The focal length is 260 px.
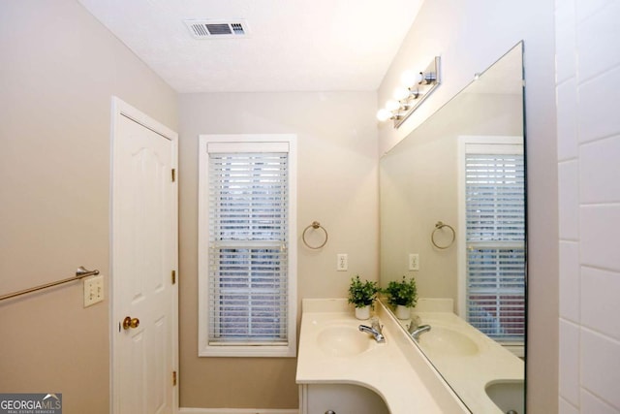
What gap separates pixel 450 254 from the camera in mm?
951

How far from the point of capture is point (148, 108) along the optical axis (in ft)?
5.39

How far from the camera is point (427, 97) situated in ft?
3.81

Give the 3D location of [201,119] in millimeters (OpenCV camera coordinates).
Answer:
(-824, -665, 2004)

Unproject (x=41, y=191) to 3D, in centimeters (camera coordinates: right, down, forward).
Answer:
(-101, -6, 99)

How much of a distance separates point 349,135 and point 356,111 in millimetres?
192

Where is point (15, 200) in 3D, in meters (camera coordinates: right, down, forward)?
(-1.02, -0.02, 0.90)

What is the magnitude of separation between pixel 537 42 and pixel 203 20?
135cm

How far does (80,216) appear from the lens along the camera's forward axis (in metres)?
1.16

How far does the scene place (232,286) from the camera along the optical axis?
1999 millimetres

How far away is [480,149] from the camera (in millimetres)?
790

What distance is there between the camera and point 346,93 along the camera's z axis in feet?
6.53

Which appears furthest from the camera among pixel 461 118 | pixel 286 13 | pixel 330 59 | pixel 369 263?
pixel 369 263

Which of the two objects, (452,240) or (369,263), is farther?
(369,263)

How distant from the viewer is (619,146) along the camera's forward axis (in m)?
0.43

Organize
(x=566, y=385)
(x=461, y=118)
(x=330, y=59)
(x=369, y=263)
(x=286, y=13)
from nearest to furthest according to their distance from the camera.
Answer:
(x=566, y=385), (x=461, y=118), (x=286, y=13), (x=330, y=59), (x=369, y=263)

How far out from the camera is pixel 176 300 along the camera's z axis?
1.95 m

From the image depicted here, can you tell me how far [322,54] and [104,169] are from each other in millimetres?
1314

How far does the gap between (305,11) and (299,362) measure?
1.69 metres

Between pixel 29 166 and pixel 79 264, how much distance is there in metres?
0.45

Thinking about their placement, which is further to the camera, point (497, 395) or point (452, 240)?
point (452, 240)

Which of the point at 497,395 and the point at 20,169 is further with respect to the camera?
the point at 20,169

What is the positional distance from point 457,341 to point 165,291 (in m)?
1.78
